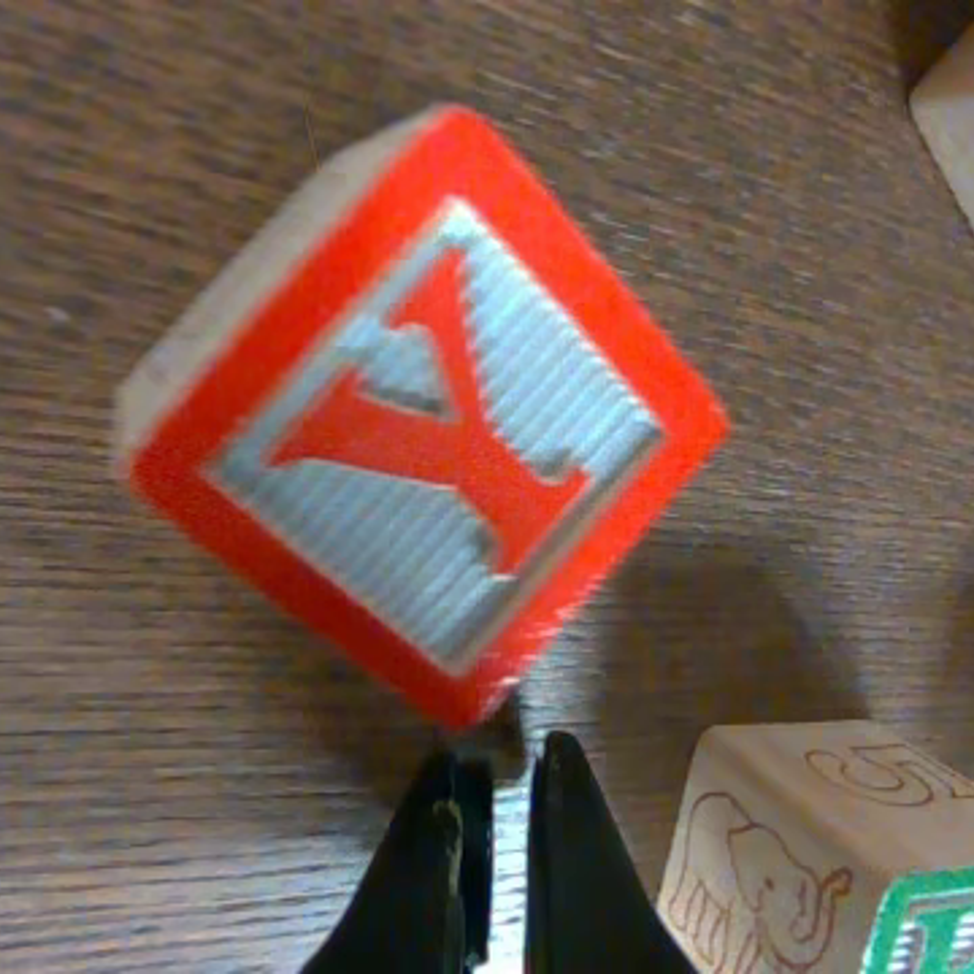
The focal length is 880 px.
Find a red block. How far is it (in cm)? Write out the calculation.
Pixel: (418, 418)
Edges: (268, 592), (578, 230)
Apparent span = √((578 - 268)² + (592 - 230)²) = 477 px
Physical span ≈ 3.0 cm
Distance from the camera = focal length · physical span / apparent span = 880 · 3.0 / 477 = 5.5 cm
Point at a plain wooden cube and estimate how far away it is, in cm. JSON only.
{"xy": [850, 864], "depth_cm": 8.7}
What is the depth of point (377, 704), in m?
0.094
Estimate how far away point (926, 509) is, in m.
0.117
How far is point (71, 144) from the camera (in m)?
0.072
